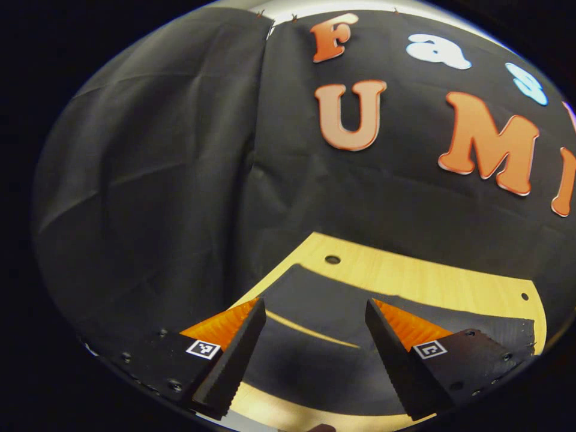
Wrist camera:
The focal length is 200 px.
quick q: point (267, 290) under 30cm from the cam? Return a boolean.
False
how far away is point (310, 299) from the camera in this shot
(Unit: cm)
Roughly 41.3cm
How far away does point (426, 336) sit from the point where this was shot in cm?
Roughly 6.1cm
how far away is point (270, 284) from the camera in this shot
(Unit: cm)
Roughly 46.6cm
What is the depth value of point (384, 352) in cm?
Roughly 7.3cm
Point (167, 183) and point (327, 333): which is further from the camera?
Point (167, 183)
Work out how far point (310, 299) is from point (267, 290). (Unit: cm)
Roughly 10.9cm
